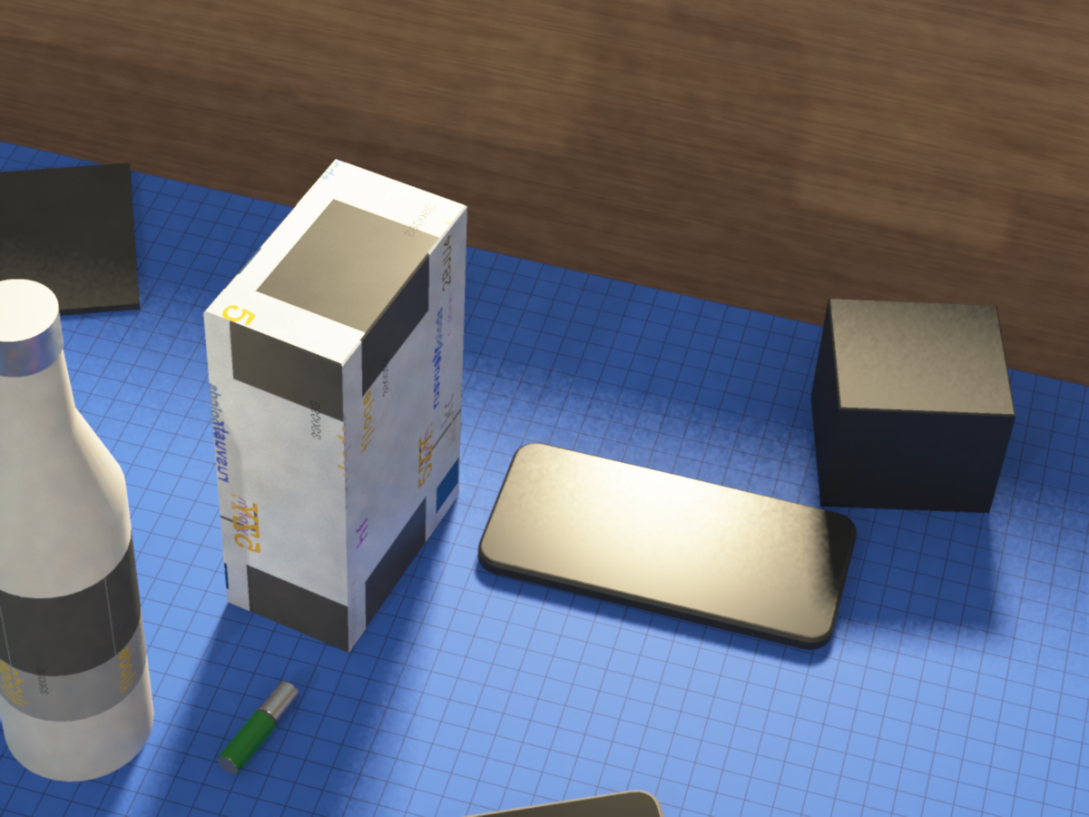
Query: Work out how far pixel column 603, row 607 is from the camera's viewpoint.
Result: 1019 millimeters
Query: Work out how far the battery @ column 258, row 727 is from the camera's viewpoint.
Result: 955 millimeters
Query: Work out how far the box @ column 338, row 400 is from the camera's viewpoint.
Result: 886 millimeters
